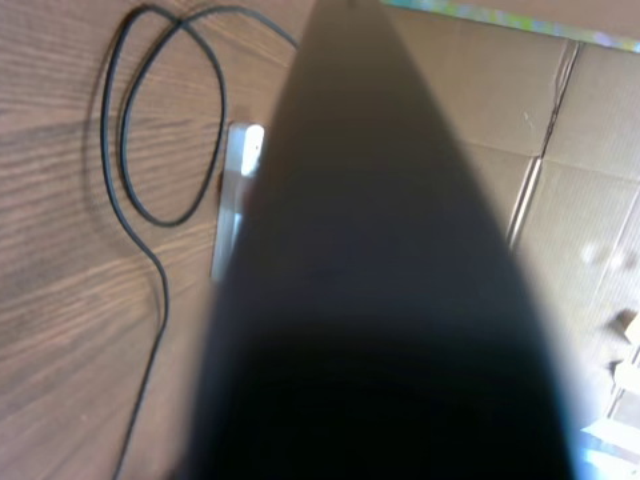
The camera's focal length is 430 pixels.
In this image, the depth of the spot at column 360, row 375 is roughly 51 millimetres.
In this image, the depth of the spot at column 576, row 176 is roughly 808 millimetres.
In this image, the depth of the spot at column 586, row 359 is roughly 889 millimetres.
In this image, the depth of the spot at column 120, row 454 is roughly 466 millimetres.
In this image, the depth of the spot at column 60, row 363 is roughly 345 millimetres.
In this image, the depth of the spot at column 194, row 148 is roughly 454 millimetres.
